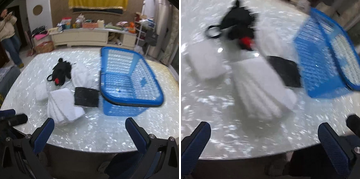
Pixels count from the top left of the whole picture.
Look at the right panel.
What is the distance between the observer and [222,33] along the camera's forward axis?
298 millimetres

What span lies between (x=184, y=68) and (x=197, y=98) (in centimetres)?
7.5

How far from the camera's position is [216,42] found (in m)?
0.282

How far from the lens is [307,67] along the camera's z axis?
343mm

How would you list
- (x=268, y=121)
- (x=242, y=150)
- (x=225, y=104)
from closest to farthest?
1. (x=242, y=150)
2. (x=225, y=104)
3. (x=268, y=121)

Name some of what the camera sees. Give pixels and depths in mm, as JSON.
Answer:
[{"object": "black cloth square", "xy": [287, 71], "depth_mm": 327}, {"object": "black plush toy", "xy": [238, 23], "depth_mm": 261}]

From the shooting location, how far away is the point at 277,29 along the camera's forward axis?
0.413 meters

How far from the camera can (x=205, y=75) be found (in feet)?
0.792

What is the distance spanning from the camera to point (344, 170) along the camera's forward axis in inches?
2.31

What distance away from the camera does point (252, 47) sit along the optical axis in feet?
0.856

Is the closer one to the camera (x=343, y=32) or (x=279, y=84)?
(x=279, y=84)

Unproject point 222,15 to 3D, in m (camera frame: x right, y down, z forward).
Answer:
(-0.146, -0.232, 0.326)

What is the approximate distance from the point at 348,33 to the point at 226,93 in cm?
256.7

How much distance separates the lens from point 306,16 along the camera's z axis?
586 mm

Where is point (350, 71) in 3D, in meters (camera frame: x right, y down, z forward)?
(0.268, -0.056, 0.359)

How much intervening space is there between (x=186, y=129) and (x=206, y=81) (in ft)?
0.354

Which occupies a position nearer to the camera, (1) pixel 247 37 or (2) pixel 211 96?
(2) pixel 211 96

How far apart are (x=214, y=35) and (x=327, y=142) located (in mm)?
330
